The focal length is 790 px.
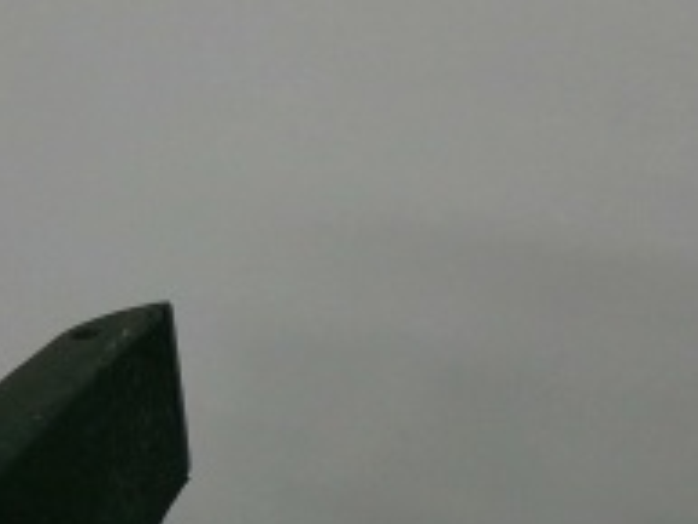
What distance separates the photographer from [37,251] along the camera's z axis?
0.552 ft

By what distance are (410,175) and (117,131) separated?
0.230 feet

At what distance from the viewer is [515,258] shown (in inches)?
6.08

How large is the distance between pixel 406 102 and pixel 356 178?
30 mm

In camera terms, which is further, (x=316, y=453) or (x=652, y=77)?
(x=652, y=77)

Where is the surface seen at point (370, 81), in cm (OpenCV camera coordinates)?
(0.6, -4.5, 19.8)

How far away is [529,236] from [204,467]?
76mm

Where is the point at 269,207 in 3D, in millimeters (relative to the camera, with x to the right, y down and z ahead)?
(-16, -11, 170)

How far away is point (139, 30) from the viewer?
0.730 feet

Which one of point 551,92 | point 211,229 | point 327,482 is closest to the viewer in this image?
point 327,482

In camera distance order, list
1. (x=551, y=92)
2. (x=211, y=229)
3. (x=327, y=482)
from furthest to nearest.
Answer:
(x=551, y=92), (x=211, y=229), (x=327, y=482)

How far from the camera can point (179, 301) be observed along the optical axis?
155 millimetres

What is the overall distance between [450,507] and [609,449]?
0.028 metres

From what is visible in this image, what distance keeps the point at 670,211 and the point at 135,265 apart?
110 mm

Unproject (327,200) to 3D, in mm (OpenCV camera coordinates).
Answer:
(-4, -13, 171)

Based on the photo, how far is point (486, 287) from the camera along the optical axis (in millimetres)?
150

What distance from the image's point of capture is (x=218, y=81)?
0.204m

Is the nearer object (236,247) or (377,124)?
(236,247)

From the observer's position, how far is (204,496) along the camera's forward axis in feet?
0.417

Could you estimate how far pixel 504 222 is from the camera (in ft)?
0.529

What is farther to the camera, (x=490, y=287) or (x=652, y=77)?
(x=652, y=77)

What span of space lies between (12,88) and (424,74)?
10.2cm

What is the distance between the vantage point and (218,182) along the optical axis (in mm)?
178
